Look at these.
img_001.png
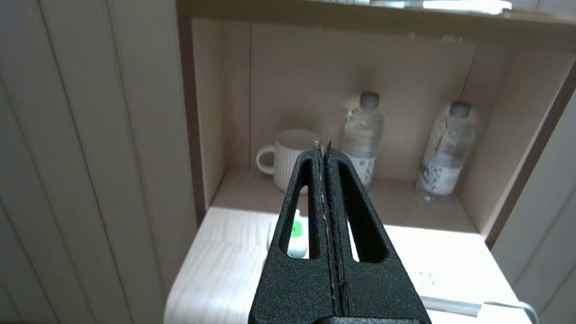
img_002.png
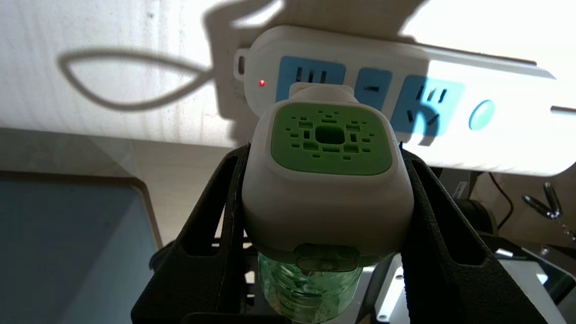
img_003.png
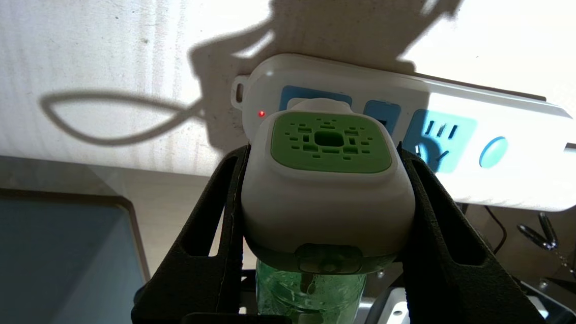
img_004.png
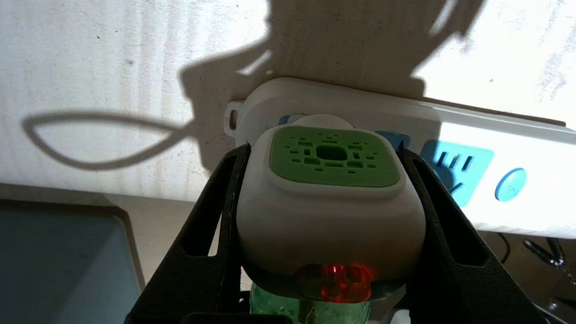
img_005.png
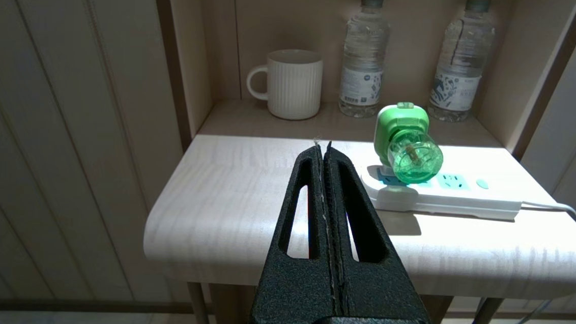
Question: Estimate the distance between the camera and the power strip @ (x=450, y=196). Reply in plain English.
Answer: About 34.1 cm from the camera.

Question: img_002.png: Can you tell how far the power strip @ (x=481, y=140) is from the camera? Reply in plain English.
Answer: The depth is 19.7 cm.

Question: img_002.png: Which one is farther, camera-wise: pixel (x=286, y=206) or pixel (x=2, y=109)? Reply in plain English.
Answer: The more distant is pixel (x=2, y=109).

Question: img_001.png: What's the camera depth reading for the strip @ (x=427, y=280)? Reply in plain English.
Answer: That's 41.8 cm.

